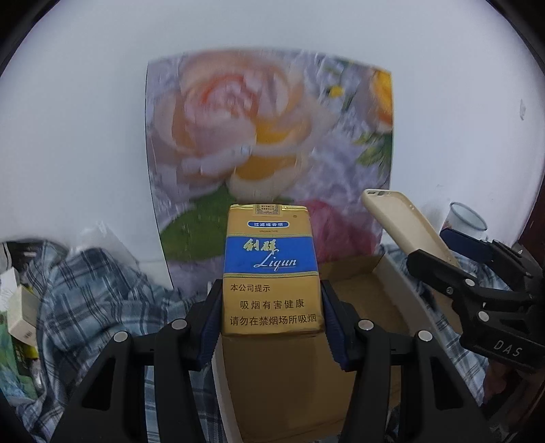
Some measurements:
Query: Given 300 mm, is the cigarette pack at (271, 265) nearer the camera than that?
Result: yep
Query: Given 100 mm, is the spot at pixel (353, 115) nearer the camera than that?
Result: nope
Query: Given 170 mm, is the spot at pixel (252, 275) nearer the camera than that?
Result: yep
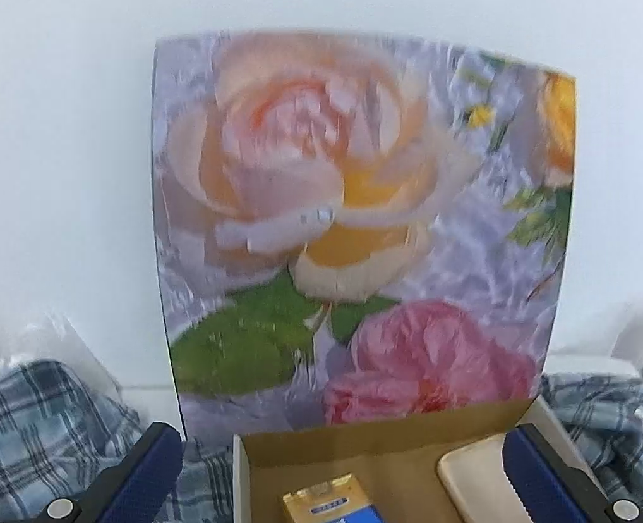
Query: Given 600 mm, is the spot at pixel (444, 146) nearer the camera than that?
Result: yep
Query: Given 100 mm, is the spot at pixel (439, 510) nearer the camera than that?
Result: nope
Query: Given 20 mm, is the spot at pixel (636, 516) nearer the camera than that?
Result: nope
